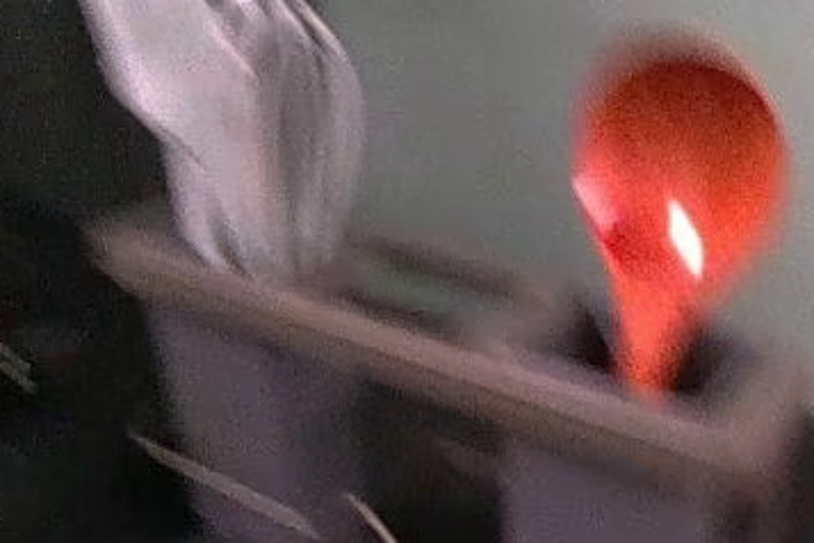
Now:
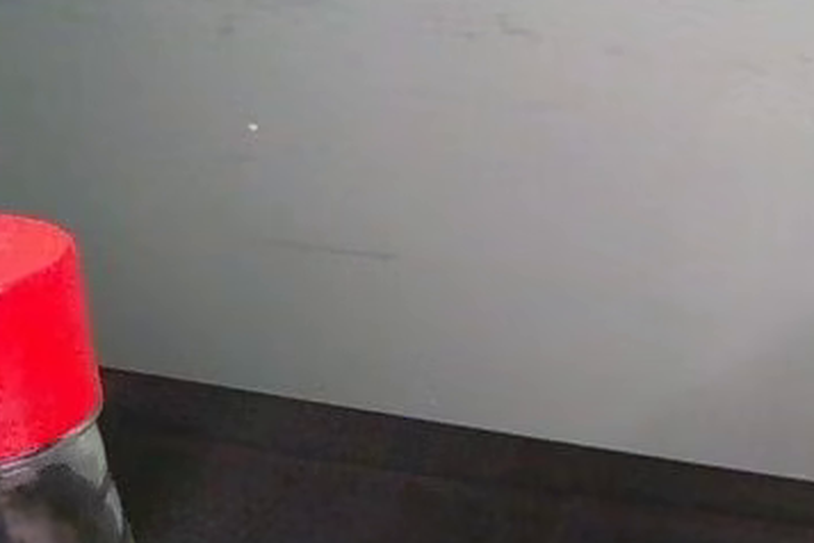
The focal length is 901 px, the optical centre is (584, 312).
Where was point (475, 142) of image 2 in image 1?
out of view
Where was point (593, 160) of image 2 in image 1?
out of view
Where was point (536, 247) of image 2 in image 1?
out of view
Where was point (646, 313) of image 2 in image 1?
out of view
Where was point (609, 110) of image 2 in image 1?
out of view
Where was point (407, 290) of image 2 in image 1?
out of view
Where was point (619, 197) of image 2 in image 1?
out of view
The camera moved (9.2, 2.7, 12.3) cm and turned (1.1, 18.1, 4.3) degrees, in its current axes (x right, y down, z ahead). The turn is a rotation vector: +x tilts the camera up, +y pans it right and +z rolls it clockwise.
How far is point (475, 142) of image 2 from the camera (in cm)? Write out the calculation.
In image 1: out of view, so can't triangulate
Estimated depth ≈ 65.0 cm
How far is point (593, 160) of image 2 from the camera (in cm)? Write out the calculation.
In image 1: out of view, so can't triangulate
Estimated depth ≈ 64.5 cm
